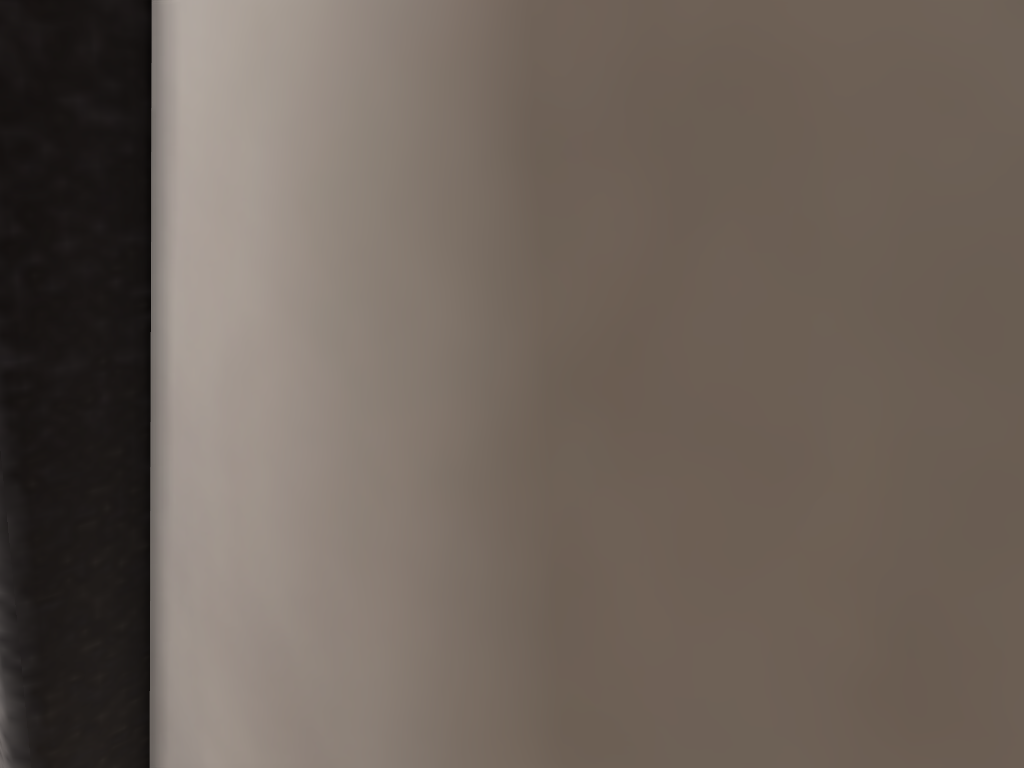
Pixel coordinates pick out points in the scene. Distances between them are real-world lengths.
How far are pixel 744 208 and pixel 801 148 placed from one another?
2.5 centimetres

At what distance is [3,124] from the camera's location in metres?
0.491

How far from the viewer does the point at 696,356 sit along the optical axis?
278 mm

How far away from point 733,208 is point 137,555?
2.079ft

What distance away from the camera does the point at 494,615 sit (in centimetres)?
38.5

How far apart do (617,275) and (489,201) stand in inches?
2.79

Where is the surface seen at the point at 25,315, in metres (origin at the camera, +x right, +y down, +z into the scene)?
(-0.327, -0.046, 0.552)

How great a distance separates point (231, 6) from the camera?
449 millimetres

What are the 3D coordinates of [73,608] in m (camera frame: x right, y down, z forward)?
(-0.369, 0.189, 0.691)

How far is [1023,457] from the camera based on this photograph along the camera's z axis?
0.213 metres

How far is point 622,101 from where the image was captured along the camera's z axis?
0.280m

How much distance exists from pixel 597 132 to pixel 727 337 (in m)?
0.087

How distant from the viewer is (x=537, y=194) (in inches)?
12.42

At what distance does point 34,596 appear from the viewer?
2.165 feet

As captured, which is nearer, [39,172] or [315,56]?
[315,56]

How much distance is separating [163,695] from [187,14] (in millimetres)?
600

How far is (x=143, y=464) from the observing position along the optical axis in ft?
2.203

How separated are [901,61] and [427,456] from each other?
262mm

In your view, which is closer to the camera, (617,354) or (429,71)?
(617,354)

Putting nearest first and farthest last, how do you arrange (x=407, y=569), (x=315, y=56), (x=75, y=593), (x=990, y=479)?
(x=990, y=479), (x=315, y=56), (x=407, y=569), (x=75, y=593)

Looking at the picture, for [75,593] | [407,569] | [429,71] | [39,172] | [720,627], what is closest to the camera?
[720,627]

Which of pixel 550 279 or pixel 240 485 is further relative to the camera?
pixel 240 485

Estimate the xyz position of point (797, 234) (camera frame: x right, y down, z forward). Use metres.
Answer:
(0.085, -0.045, 0.245)
